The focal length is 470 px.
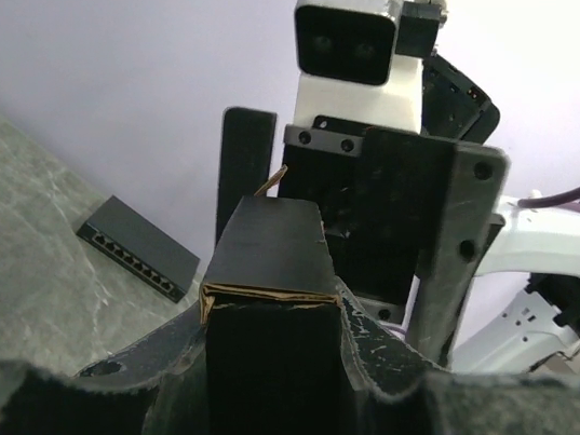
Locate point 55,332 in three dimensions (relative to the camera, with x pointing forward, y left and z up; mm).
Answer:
(460, 230, -114)

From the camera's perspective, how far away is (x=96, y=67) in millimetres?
709

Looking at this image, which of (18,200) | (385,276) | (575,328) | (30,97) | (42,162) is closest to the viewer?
(385,276)

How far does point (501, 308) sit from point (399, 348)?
826 mm

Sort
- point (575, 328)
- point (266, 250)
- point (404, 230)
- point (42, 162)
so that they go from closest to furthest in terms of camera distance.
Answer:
1. point (266, 250)
2. point (404, 230)
3. point (575, 328)
4. point (42, 162)

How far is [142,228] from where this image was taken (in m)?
0.667

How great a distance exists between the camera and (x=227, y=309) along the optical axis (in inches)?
3.68

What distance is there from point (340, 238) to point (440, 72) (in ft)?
0.372

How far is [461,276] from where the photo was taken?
0.594 ft

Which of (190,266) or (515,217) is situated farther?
(190,266)

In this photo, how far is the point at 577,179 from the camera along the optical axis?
75.0cm

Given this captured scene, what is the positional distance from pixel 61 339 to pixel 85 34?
0.461 m

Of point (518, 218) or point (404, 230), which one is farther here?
point (518, 218)

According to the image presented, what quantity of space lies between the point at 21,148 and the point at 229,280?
2.203 feet

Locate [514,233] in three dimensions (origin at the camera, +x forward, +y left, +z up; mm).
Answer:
(350, -172, -12)

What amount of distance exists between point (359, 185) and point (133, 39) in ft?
1.983

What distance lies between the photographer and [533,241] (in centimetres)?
36.3

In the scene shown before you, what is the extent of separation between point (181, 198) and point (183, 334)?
692 millimetres

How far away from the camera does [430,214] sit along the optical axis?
203 millimetres

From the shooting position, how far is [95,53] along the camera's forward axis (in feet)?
2.305

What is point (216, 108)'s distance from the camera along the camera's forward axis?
720 mm

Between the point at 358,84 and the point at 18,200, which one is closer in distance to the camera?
the point at 358,84

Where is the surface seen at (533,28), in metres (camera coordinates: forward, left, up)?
(0.682, -0.361, 0.281)
